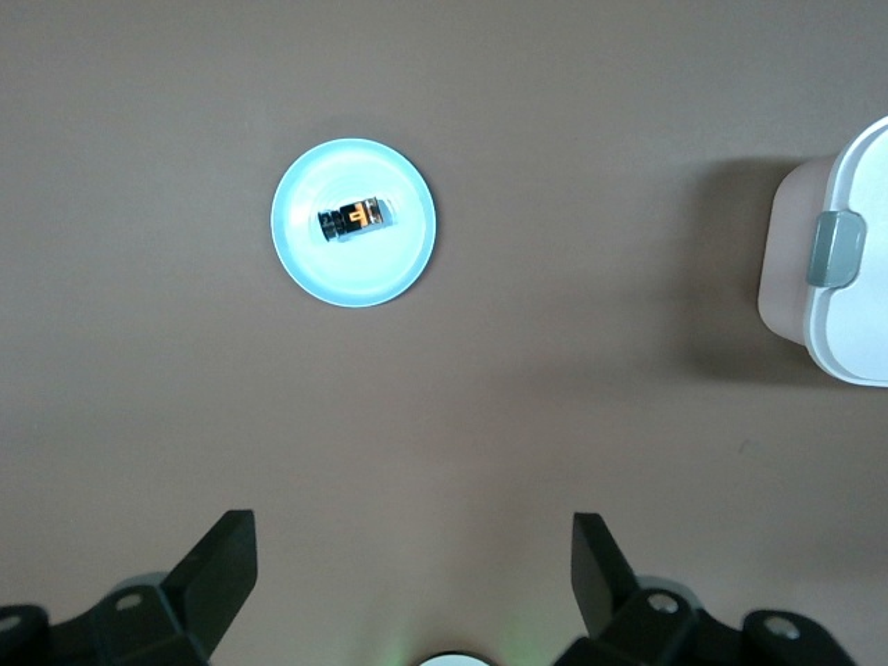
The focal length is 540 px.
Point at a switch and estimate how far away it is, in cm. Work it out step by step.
Pixel: (354, 219)
Opposite edges: (321, 227), (380, 209)
Size in the image = √((380 - 321)² + (227 - 209)²) = 62 px
True size ≈ 6.9 cm
Depth = focal length × true size / size in the image = 540 × 6.9 / 62 = 60.1 cm
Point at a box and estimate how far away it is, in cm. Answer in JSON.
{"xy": [847, 265], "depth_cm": 45.9}
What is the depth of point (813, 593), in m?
0.686
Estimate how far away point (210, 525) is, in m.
0.689
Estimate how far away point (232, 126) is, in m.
0.600
